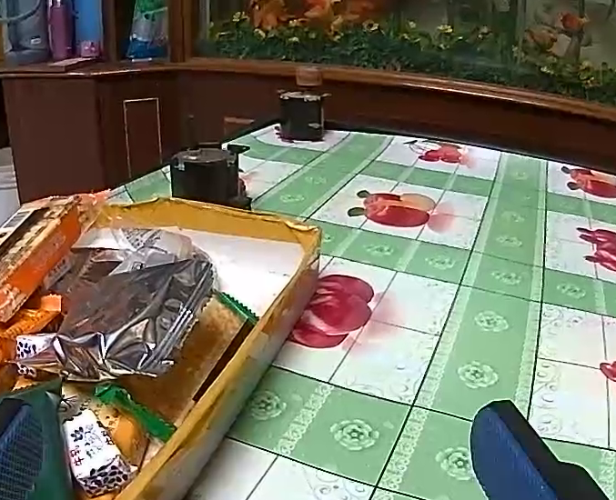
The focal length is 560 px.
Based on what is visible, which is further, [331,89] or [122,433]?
[331,89]

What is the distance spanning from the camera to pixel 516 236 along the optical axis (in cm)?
46.8

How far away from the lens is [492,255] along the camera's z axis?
43.1cm

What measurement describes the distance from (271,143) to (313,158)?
80 mm

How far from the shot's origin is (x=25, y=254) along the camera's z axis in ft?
0.91

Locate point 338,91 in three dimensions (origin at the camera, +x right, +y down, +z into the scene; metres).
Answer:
(0.082, -0.399, 1.372)

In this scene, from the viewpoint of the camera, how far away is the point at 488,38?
4.212 feet

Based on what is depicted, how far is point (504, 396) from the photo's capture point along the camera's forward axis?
0.28 m

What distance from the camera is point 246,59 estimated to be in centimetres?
146.4

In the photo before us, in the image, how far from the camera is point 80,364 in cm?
21.4

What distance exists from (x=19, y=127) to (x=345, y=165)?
1398 mm

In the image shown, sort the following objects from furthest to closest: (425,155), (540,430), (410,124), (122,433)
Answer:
(410,124) → (425,155) → (540,430) → (122,433)

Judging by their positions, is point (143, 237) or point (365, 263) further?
point (365, 263)

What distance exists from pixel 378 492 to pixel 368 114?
4.054 ft

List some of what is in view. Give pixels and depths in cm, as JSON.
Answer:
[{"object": "tray", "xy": [174, 465], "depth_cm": 18.5}, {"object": "bare green tablecloth", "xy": [538, 301], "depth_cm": 37.1}]

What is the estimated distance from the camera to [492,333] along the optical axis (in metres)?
0.34

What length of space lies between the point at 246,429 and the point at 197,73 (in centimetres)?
138.8

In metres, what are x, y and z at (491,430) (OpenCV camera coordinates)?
(0.037, 0.036, 0.104)
